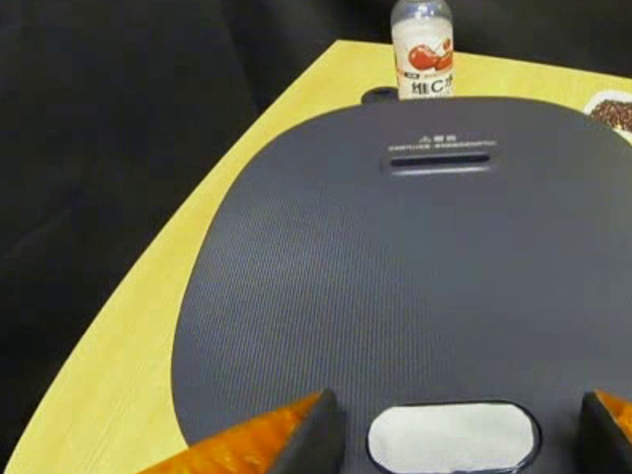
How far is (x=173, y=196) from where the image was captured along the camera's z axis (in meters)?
0.963

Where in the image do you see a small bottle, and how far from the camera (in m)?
(423, 37), 0.430 m

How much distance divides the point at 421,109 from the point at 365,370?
0.505ft

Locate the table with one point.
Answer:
[130,386]

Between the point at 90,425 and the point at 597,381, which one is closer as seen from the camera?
the point at 597,381

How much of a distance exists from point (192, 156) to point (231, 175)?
0.439 meters

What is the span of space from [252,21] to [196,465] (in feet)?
2.870

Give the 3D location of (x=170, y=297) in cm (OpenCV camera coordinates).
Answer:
(-13.3, 6.0, 44.3)

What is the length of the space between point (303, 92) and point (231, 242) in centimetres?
47.1

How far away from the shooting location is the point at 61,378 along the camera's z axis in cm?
40.7

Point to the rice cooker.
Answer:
[450, 290]

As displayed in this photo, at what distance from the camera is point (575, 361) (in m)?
0.152

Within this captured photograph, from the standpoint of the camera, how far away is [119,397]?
382 mm

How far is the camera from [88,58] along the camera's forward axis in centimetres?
70.6

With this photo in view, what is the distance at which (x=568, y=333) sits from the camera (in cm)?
15.9

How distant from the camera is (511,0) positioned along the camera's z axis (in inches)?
23.07

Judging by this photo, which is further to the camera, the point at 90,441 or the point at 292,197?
the point at 90,441

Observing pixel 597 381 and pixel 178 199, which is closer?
pixel 597 381

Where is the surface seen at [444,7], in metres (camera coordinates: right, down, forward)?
(0.108, -0.245, 0.424)

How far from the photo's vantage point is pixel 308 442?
12.8 cm
